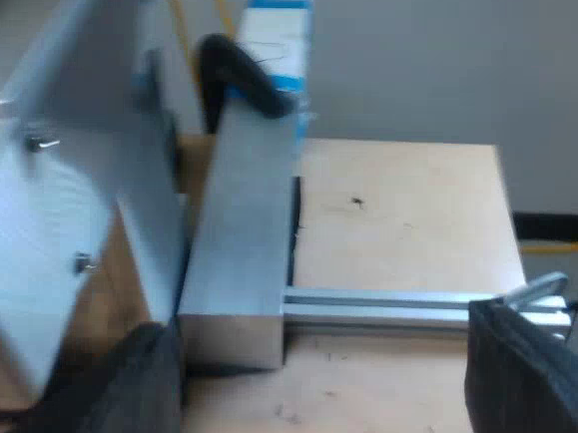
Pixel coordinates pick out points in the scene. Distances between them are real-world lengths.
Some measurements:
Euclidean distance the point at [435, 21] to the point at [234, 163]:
0.725 m
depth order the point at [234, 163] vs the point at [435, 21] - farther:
The point at [435, 21]
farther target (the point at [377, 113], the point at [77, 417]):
The point at [377, 113]
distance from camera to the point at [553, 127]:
1.308 m
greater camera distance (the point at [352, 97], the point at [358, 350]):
The point at [352, 97]
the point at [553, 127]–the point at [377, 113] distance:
0.380 m
